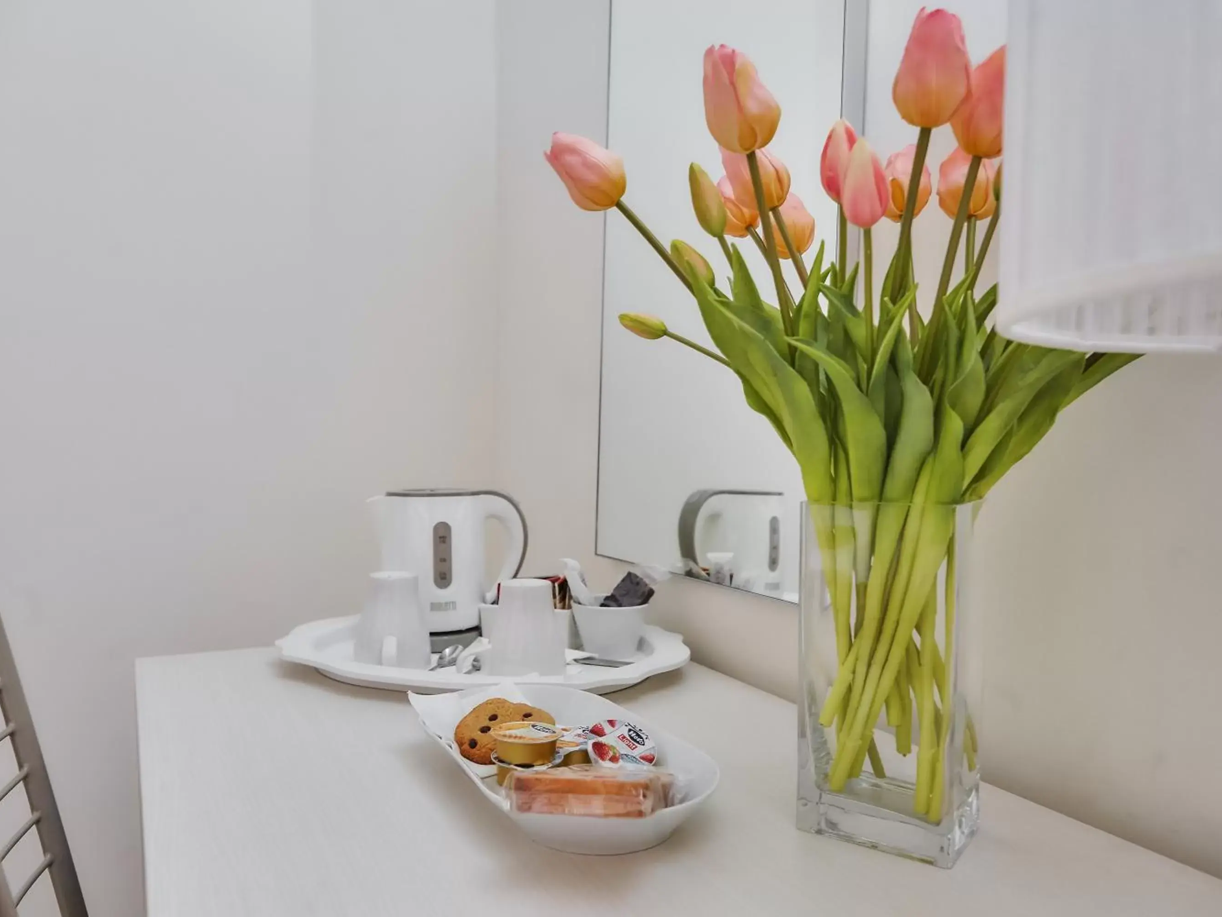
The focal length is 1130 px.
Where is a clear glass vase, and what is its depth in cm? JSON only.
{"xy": [888, 678], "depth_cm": 66.0}
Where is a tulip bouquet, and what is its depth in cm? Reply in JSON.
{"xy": [870, 373], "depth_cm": 66.7}
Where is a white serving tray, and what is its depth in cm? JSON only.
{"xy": [344, 668], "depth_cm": 100.7}
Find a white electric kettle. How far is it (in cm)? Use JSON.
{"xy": [448, 547], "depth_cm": 118.9}
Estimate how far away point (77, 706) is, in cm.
137.8
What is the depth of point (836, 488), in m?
0.695
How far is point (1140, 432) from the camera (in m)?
0.709
